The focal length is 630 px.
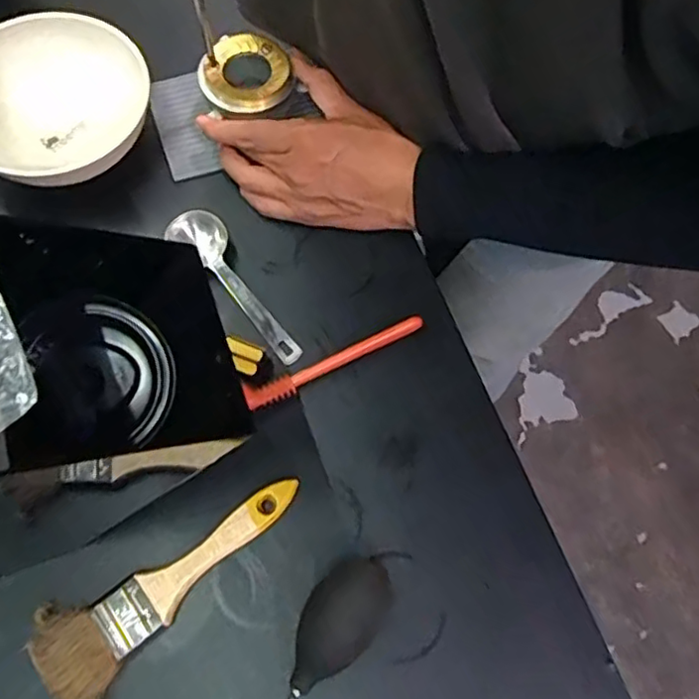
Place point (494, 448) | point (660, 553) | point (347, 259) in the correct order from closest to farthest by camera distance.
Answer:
point (494, 448), point (347, 259), point (660, 553)

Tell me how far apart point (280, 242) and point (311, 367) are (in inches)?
4.17

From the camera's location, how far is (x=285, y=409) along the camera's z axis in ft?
1.388

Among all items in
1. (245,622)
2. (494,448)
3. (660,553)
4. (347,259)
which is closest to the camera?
(245,622)

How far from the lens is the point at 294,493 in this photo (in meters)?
0.404

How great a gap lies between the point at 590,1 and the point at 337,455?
292mm

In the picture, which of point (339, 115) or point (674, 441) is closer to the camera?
point (339, 115)

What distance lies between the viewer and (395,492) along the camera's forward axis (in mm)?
415

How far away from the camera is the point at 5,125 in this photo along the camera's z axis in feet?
1.510

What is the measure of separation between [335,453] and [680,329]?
4.486 ft

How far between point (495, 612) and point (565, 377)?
3.809ft

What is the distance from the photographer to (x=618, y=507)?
1.379 metres

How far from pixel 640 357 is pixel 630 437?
20.1 centimetres

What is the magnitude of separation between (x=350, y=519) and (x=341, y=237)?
0.205 metres

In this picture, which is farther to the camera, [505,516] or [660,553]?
[660,553]

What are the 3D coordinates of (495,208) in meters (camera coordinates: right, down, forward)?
(0.097, -0.095, 0.421)

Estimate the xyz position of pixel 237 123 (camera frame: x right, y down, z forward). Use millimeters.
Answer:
(-80, -161, 437)

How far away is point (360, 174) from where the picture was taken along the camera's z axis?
43.4 cm

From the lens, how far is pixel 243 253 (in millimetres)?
467

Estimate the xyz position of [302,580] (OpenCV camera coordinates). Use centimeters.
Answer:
(-2.9, 14.1, 39.0)

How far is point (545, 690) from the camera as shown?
385mm

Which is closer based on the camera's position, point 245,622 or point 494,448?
point 245,622

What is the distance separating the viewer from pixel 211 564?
385 mm
